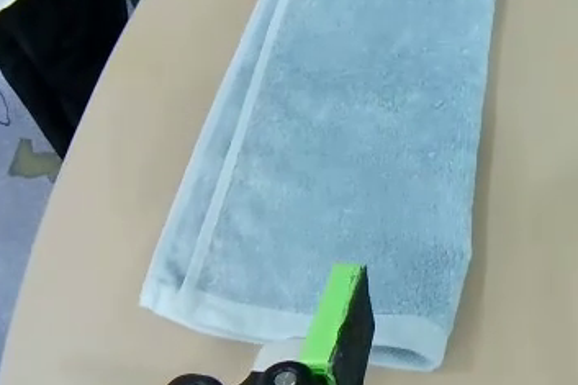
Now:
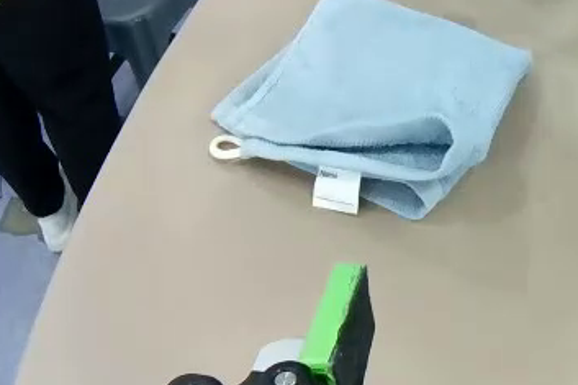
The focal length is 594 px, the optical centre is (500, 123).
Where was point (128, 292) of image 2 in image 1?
[90, 297]
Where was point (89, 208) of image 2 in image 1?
[51, 207]
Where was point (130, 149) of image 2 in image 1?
[89, 139]
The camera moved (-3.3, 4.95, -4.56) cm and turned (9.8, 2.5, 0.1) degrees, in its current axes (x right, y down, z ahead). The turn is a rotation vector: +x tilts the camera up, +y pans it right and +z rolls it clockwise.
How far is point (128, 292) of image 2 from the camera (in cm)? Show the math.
In image 1: (90, 297)
Lens distortion: too large to triangulate
Depth by eye ≈ 29.7 cm
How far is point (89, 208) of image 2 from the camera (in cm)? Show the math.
In image 1: (51, 207)
Lens distortion: too large to triangulate
Depth by eye ≈ 32.7 cm
